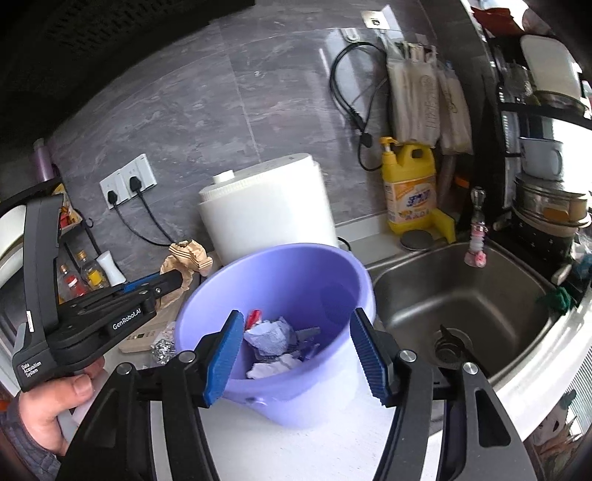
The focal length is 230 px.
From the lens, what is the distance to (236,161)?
47.1 centimetres

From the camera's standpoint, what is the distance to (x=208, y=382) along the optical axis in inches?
2.62

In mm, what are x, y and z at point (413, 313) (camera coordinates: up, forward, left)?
(-146, 486, -285)

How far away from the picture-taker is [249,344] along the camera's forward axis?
28.6 centimetres

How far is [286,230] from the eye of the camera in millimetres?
312

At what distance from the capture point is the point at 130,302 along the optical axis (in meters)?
0.113

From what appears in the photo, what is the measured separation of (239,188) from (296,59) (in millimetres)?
372

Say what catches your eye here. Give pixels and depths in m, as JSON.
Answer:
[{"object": "basin", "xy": [292, 274], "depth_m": 0.291}, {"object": "yellow detergent jug", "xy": [409, 185], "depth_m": 0.457}]

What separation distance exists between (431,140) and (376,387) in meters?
0.538

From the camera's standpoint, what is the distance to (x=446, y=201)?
511 mm

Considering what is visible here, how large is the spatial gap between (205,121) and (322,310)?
1.501 ft

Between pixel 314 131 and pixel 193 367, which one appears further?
pixel 314 131

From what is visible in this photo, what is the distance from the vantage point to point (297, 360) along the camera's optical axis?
0.248 meters

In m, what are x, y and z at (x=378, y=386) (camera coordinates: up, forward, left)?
(-0.050, 0.070, -0.031)

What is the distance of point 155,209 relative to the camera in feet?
1.601

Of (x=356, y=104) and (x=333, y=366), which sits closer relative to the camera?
(x=333, y=366)

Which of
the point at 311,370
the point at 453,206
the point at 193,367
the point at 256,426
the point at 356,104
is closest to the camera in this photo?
the point at 193,367

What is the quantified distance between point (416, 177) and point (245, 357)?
498mm
